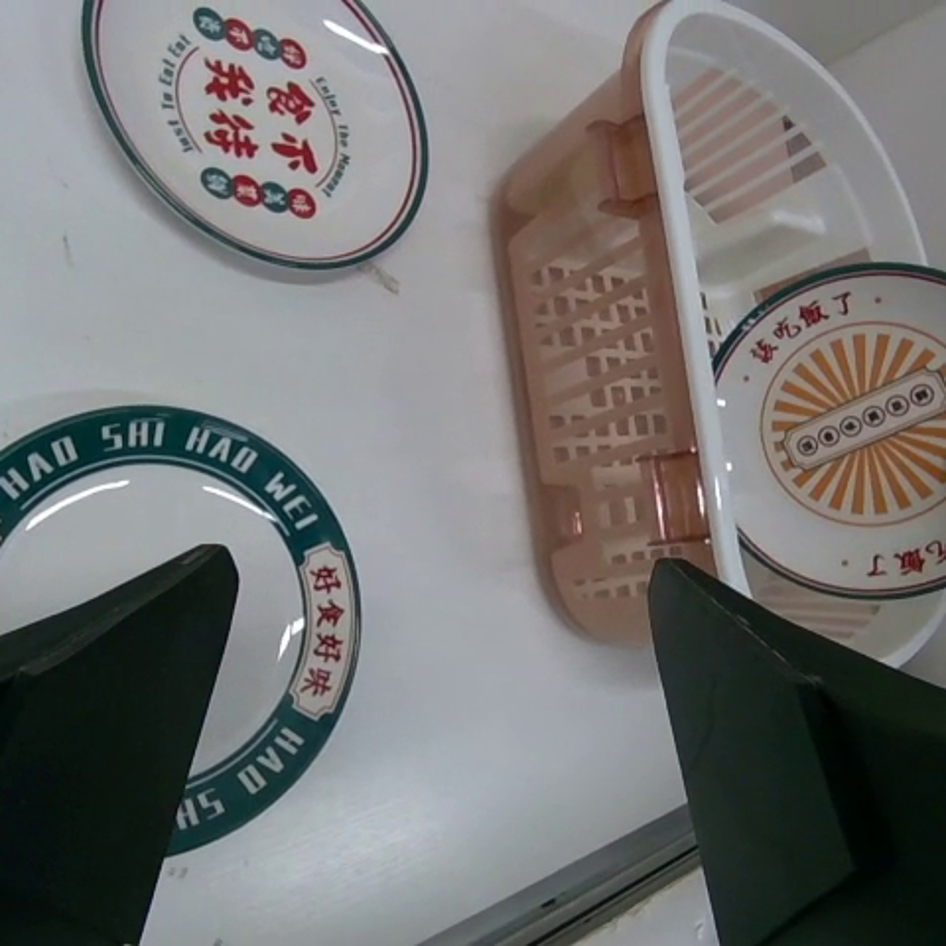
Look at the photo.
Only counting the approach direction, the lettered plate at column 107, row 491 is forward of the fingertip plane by 14 cm.
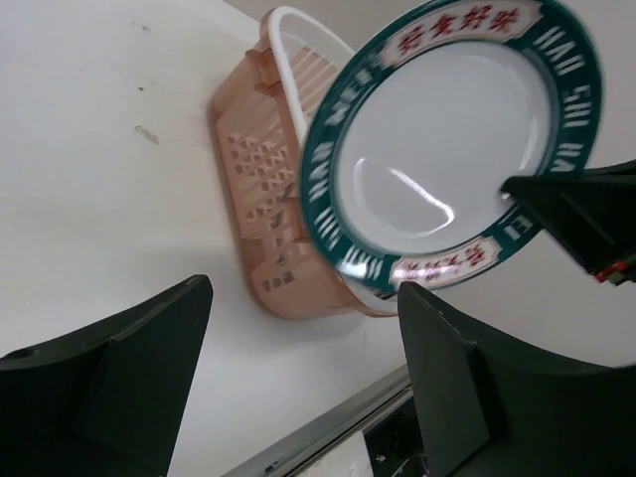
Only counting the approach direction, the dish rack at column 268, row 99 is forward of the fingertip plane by 32 cm.
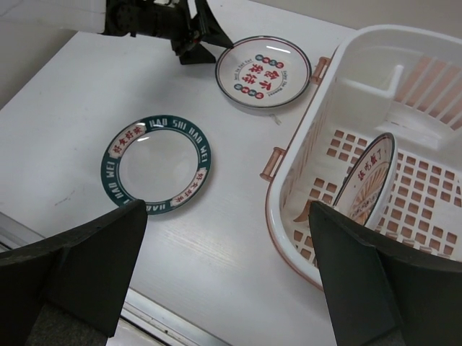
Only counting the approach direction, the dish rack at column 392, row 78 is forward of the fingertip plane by 33 cm.
